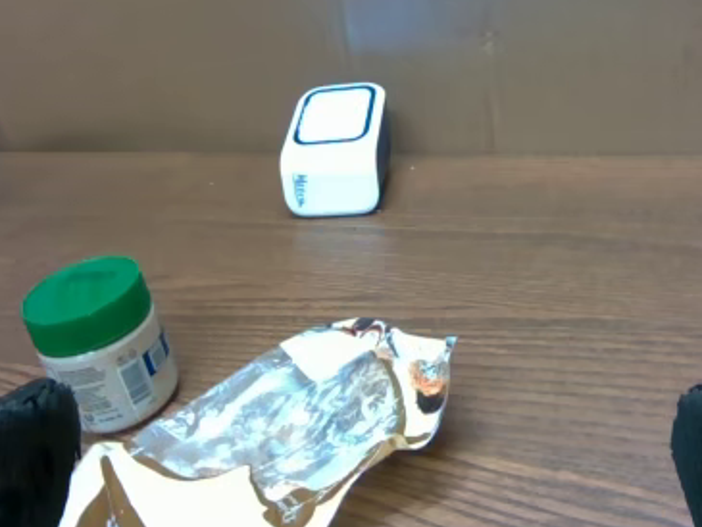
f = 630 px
[INFO] forward gap from fingertips along the approach axis to the jar at pixel (87, 310) (centimeters): 19.9
[INFO] the jar at pixel (87, 310) left-right offset from the fingertips (centimeters): left 15.6
